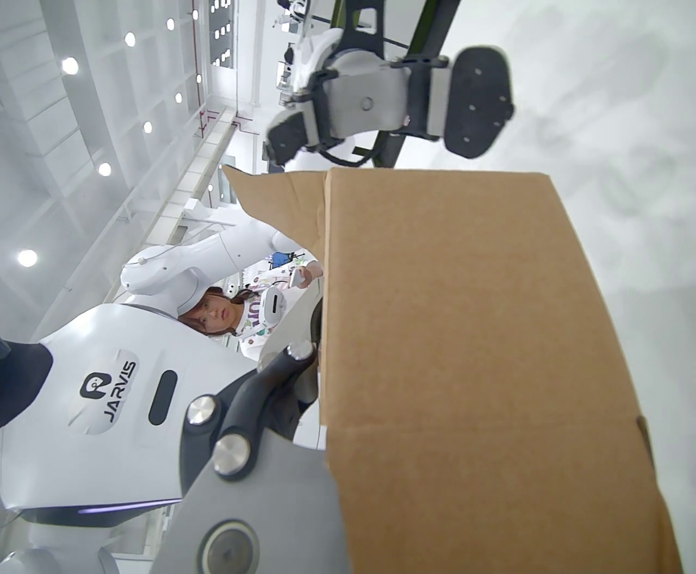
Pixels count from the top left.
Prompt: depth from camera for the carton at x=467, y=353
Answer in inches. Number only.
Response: 2.4

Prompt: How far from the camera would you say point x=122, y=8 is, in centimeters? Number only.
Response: 379.2

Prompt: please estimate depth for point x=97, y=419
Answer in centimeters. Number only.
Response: 27.1

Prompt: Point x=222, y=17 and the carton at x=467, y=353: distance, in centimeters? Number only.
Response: 826.7

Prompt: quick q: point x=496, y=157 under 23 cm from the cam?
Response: no

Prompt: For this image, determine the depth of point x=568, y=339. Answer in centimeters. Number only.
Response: 6.3

